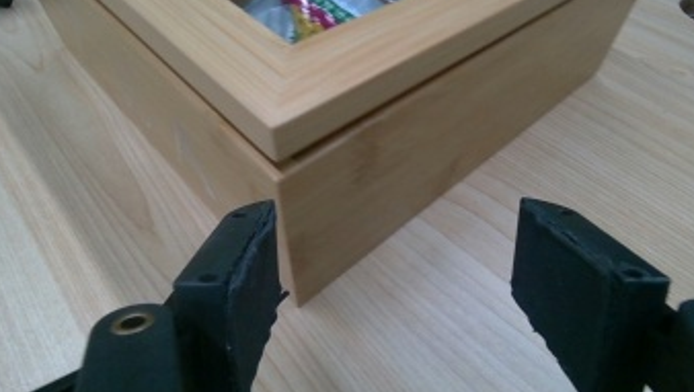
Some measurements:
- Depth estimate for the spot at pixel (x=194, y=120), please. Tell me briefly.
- 0.141 m or so.
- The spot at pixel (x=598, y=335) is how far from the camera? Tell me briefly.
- Roughly 0.072 m.
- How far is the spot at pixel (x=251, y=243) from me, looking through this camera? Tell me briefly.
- I'd say 0.081 m.
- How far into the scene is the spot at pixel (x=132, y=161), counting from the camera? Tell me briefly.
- Looks like 0.215 m.
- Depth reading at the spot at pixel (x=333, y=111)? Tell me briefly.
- 0.112 m or so.
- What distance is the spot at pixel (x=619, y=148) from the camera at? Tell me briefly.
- About 0.227 m.
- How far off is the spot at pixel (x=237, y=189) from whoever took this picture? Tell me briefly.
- Roughly 0.145 m.
